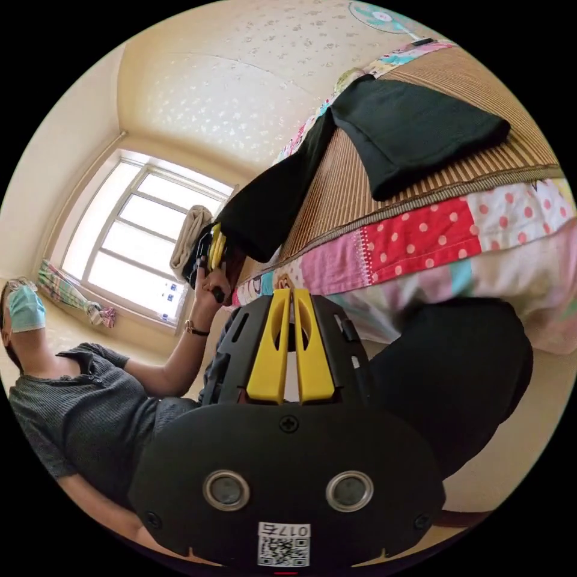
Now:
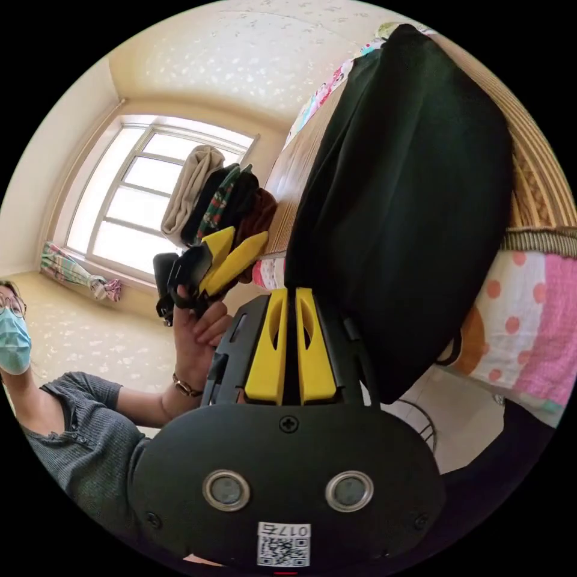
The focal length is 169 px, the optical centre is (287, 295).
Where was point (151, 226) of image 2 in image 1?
[145, 262]
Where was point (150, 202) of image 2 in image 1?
[143, 239]
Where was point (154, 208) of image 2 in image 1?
[146, 246]
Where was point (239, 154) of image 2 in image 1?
[221, 201]
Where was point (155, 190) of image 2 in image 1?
[148, 229]
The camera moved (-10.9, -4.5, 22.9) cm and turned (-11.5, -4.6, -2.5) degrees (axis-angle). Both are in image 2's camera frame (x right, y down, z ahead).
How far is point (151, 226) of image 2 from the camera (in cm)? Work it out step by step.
Same point in image 1: (145, 262)
Lens distortion: too large to triangulate
Depth ≈ 139.1 cm
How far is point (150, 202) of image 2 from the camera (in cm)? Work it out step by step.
Same point in image 1: (143, 239)
Lens distortion: too large to triangulate
Depth ≈ 133.0 cm
